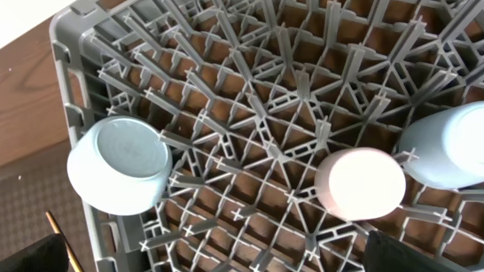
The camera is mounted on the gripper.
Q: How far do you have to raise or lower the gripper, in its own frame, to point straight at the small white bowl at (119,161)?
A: 6.0 centimeters down
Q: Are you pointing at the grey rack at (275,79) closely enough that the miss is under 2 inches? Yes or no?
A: no
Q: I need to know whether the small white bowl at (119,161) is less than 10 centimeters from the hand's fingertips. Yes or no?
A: no
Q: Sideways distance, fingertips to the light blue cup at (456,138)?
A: 18.0 centimeters right
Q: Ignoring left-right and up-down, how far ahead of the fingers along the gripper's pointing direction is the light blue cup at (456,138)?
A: approx. 13.1 centimeters
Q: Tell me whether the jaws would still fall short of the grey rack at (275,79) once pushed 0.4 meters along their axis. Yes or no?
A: no
